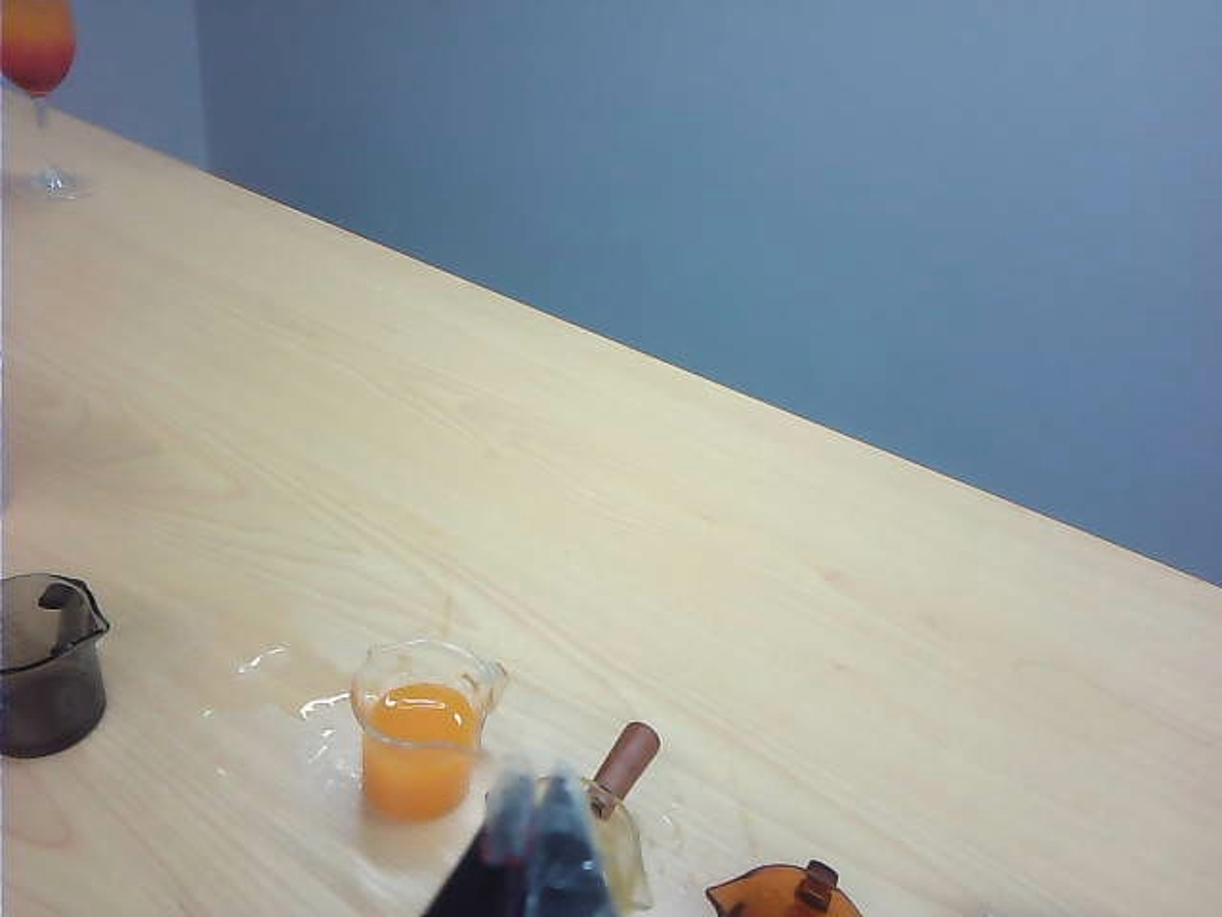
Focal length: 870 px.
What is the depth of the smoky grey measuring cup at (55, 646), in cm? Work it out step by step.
Physical size ≈ 8.1 cm
Edge pixels: (55, 575), (55, 753)
Size in the image = 753 - 575 = 178 px
Distance from the camera = focal length · physical size / size in the image = 870 · 8.1 / 178 = 39.6 cm
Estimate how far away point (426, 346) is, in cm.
74.5
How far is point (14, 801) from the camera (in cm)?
36.8
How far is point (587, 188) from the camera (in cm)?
132.6
